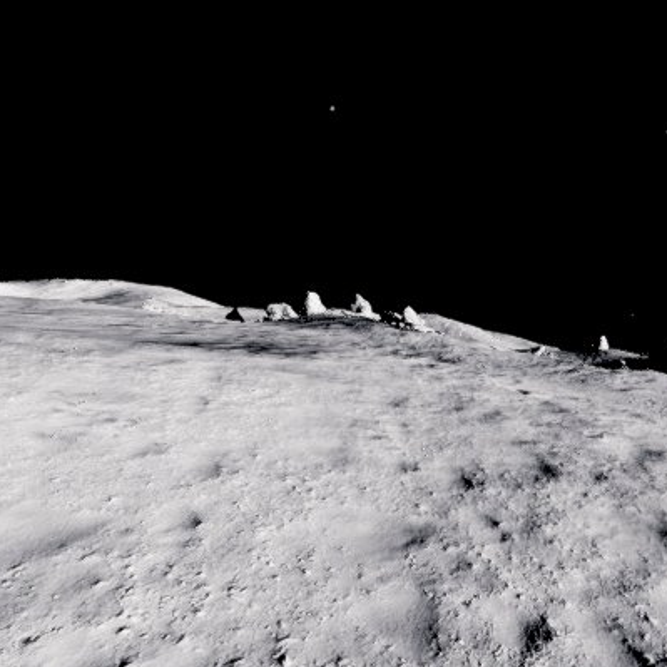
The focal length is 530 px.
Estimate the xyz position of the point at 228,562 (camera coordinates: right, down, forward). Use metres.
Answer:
(-1.15, 2.57, 5.87)

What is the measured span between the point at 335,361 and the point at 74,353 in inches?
313

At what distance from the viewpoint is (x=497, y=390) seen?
18.5m

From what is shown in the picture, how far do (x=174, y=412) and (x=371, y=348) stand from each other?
1925 cm

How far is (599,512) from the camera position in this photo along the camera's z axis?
8086 millimetres

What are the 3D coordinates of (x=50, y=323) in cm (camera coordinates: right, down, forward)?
(-1193, -22, 2478)

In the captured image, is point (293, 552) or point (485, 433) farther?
point (485, 433)

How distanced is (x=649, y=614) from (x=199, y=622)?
4.94m

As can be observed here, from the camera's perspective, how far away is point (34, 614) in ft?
16.1

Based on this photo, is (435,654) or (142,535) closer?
(435,654)

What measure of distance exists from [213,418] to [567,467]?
702cm

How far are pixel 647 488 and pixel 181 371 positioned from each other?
9792mm

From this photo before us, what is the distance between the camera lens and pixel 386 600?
542 centimetres

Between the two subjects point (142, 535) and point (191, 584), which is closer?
point (191, 584)

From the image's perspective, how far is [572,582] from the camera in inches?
237

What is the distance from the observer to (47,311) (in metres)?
28.7

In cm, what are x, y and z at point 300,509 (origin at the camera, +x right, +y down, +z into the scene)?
(-43, 240, 712)

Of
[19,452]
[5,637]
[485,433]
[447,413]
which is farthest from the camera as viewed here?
[447,413]

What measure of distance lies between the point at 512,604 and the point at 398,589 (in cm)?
129

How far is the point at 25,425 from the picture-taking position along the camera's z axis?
8370mm

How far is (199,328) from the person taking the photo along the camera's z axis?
1105 inches

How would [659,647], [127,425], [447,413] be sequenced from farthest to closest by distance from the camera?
[447,413], [127,425], [659,647]

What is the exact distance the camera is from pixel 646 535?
7388mm
